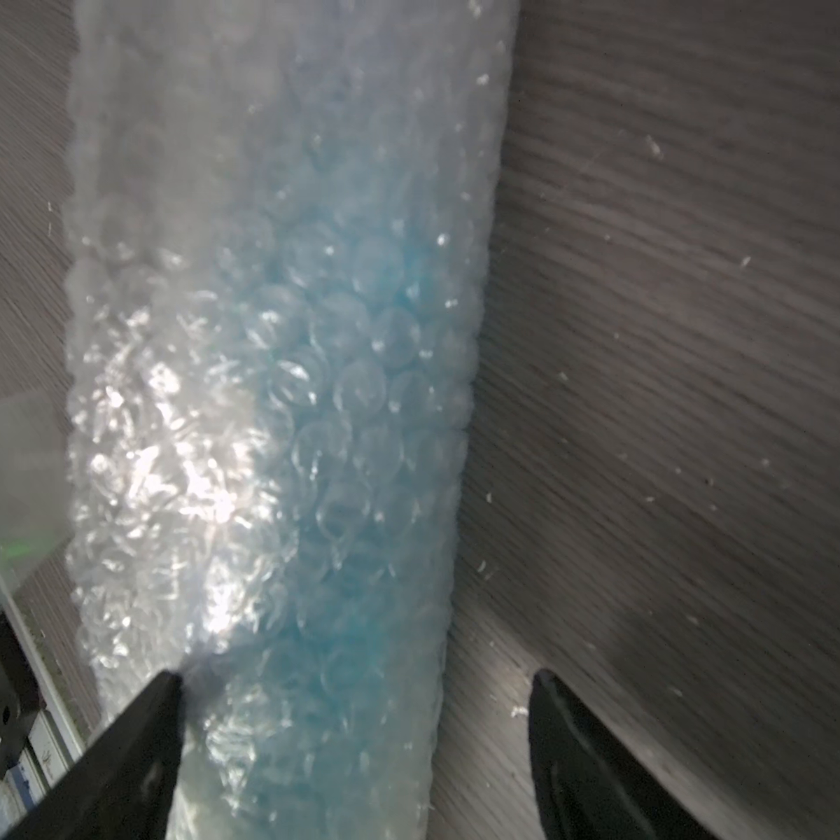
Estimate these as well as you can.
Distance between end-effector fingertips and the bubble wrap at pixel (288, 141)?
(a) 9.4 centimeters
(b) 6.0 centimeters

a

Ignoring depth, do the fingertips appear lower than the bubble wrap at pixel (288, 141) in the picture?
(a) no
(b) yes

b

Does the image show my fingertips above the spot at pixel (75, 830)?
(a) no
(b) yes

b

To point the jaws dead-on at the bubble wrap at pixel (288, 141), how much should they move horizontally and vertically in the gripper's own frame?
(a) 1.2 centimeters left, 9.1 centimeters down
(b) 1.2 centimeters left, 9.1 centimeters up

b

